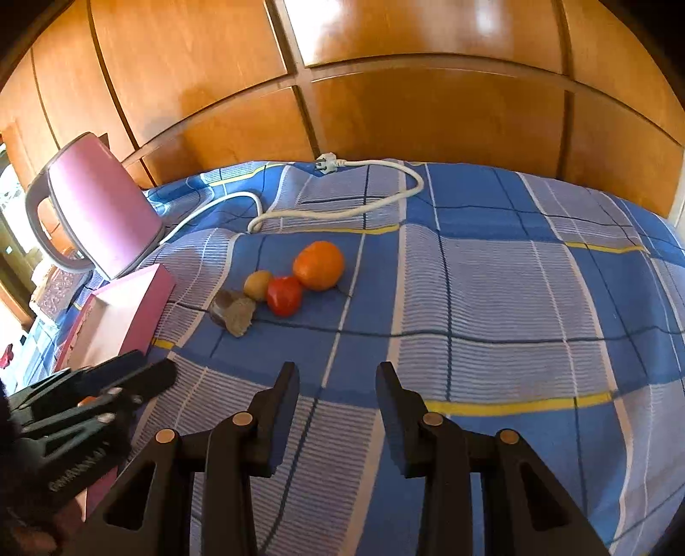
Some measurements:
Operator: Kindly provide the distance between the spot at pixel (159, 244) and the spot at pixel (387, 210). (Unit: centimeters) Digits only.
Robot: 34.4
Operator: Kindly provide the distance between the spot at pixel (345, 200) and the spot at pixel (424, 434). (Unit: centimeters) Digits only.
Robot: 24.6
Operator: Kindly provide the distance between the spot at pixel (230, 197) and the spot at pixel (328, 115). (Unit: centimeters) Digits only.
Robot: 19.2
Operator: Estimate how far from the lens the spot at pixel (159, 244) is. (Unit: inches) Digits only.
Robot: 13.5
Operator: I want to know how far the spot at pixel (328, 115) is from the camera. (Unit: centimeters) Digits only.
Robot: 30.6
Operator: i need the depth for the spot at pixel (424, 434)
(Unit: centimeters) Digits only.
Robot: 7.1
